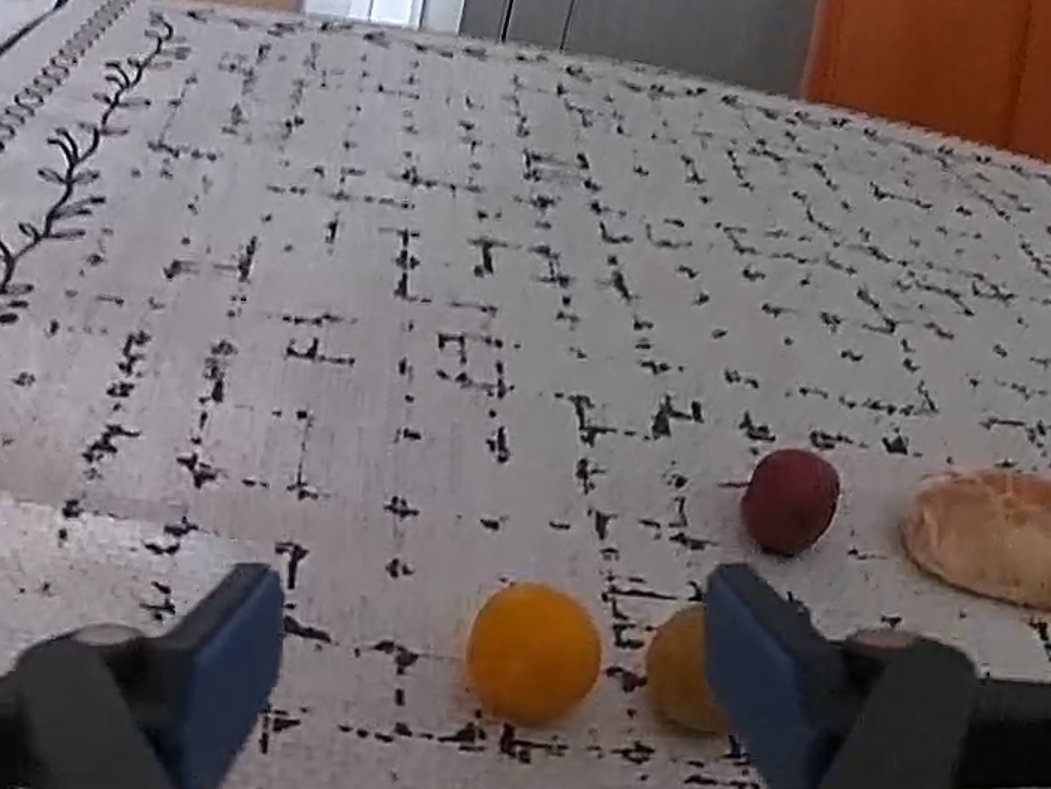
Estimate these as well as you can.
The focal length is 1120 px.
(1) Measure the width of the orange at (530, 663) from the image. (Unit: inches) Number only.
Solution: 1.0
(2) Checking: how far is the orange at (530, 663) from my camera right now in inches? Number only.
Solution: 7.5
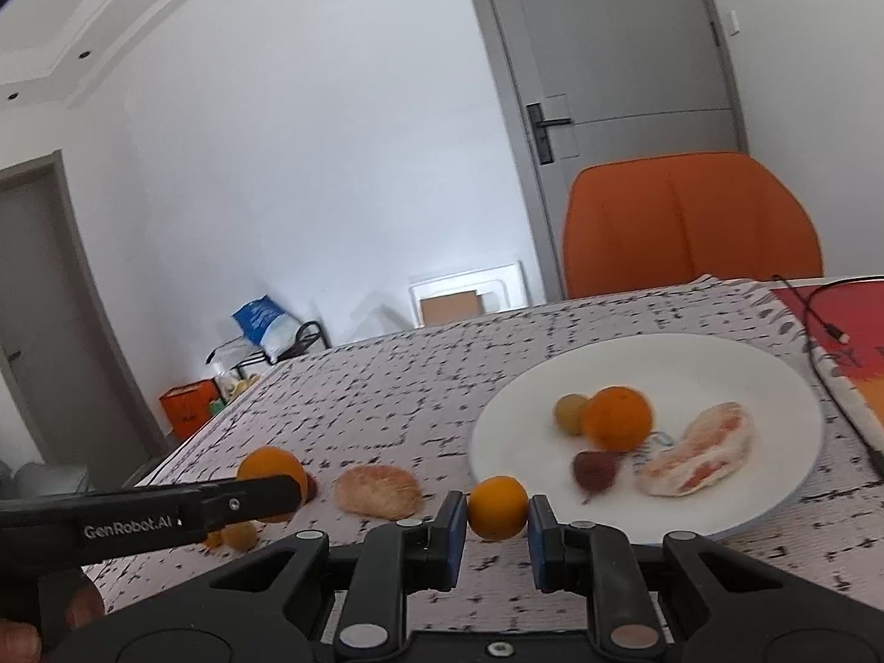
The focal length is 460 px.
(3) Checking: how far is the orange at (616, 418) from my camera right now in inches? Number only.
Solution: 10.3
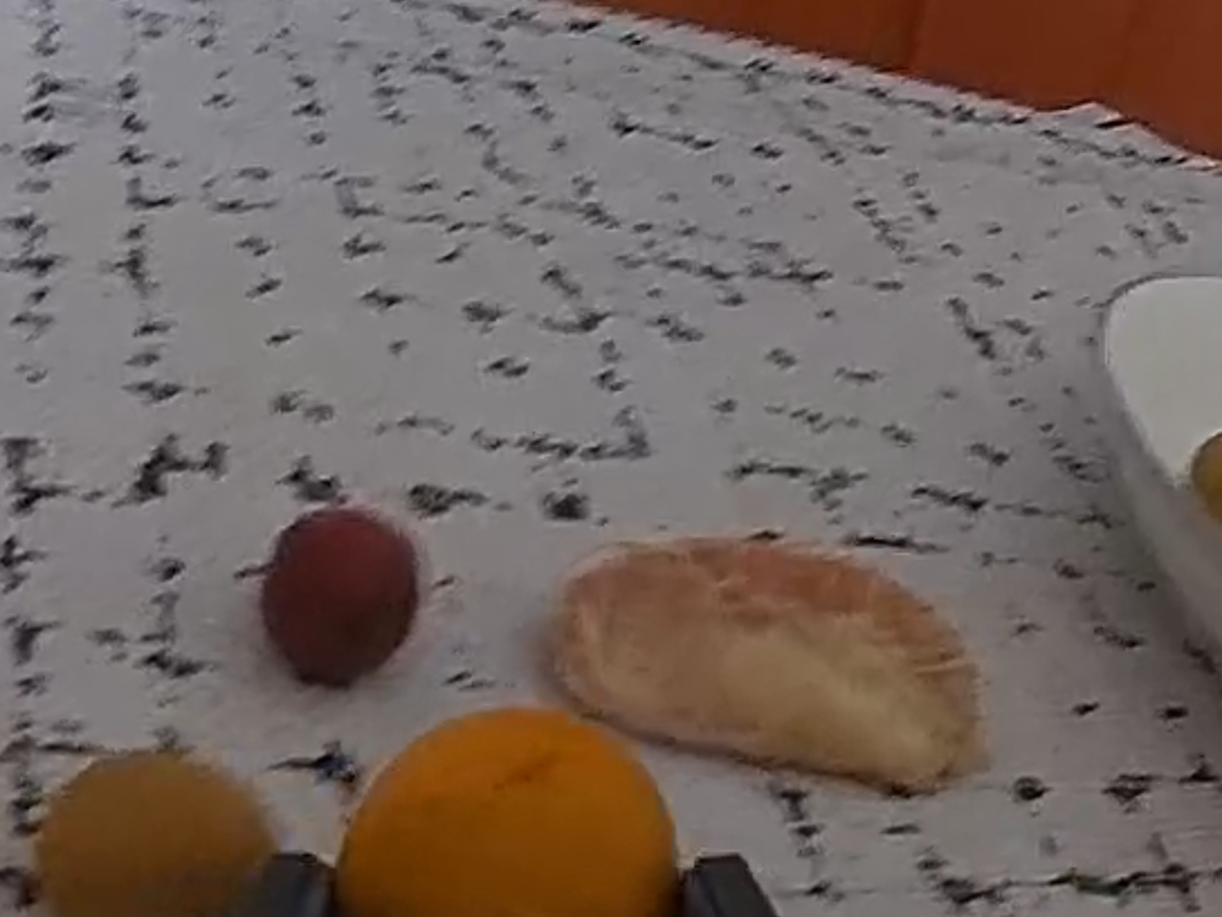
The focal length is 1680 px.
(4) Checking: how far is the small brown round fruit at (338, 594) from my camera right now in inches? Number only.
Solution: 9.1
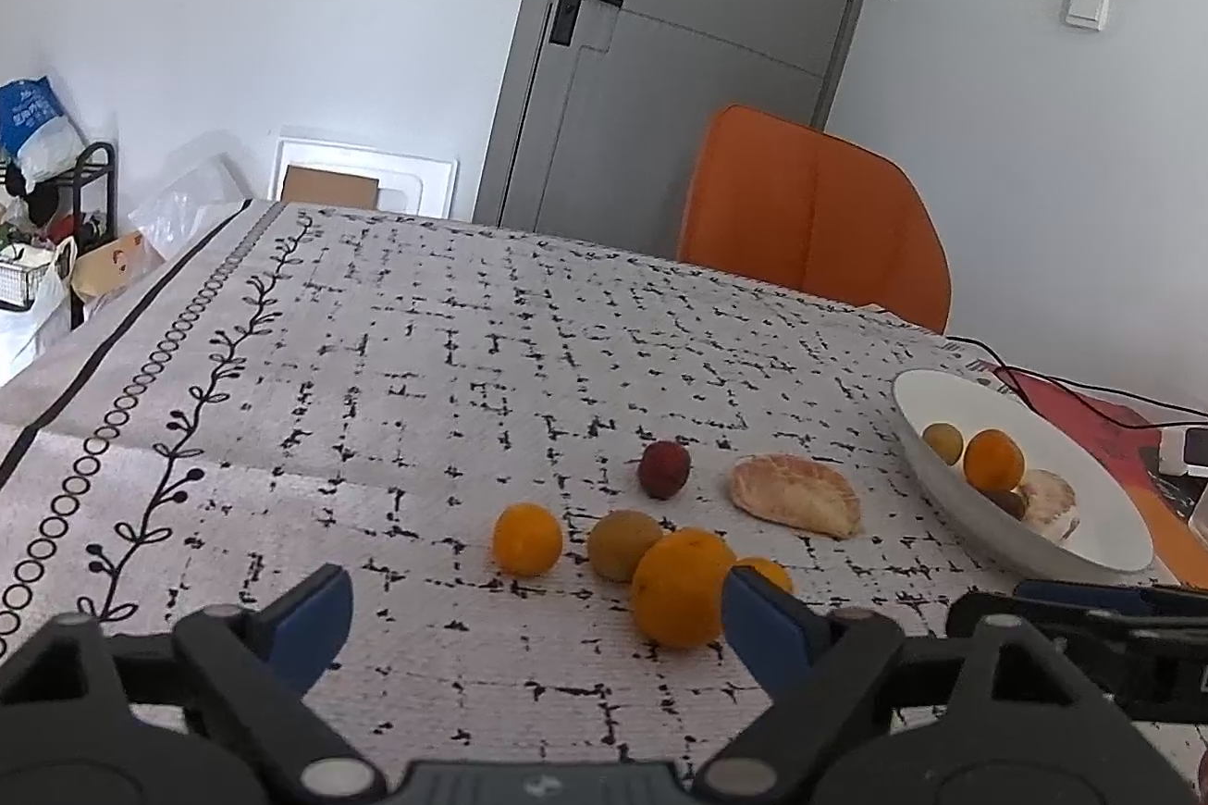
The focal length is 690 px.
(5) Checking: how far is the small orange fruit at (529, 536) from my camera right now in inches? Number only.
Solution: 9.0
